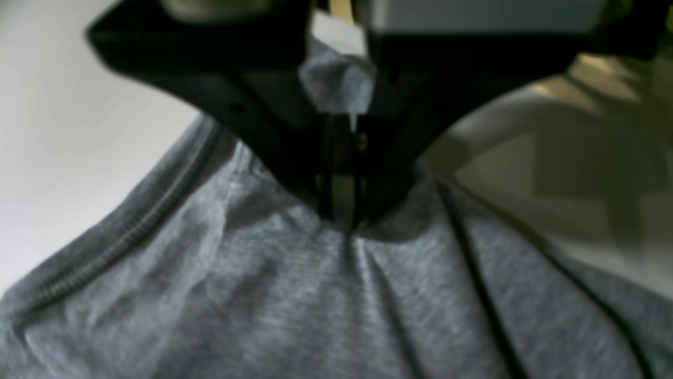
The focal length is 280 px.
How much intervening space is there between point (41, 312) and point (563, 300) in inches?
8.03

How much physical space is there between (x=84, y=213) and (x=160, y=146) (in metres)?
0.05

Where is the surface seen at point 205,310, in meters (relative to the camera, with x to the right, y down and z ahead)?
(-0.049, 0.045, 0.106)

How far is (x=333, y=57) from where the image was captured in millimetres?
149

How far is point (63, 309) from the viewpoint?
4.67 inches

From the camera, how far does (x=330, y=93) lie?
0.14 m

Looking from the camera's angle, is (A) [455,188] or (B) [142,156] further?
(B) [142,156]

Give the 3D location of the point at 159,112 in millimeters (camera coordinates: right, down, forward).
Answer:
(-106, -46, 170)

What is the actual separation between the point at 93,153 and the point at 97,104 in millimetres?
43

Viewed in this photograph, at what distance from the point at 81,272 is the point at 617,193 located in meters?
0.22

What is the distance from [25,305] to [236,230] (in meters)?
0.10

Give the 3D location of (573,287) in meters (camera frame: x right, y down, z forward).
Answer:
(0.078, 0.032, 0.093)

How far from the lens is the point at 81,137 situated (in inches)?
6.78

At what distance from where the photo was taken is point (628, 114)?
0.12 m

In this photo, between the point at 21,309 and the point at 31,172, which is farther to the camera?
the point at 31,172

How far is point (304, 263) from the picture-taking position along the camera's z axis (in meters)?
0.11

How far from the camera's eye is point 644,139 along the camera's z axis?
112mm

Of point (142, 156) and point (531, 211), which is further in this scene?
point (142, 156)

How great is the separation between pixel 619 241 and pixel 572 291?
1.05 inches

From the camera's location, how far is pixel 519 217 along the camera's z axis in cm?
10.7

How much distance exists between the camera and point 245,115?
0.194 ft
